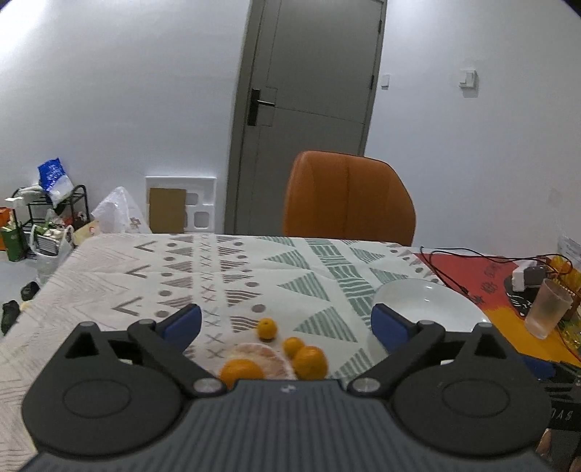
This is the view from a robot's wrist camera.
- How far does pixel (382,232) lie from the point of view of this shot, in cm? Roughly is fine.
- 88 cm
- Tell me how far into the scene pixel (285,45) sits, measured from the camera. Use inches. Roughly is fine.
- 52 in
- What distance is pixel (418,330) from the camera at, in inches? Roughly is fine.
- 4 in
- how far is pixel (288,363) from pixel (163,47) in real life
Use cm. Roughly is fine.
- 176 cm
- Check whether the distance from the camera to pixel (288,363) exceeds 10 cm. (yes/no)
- yes
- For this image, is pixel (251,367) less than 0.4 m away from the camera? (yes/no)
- yes
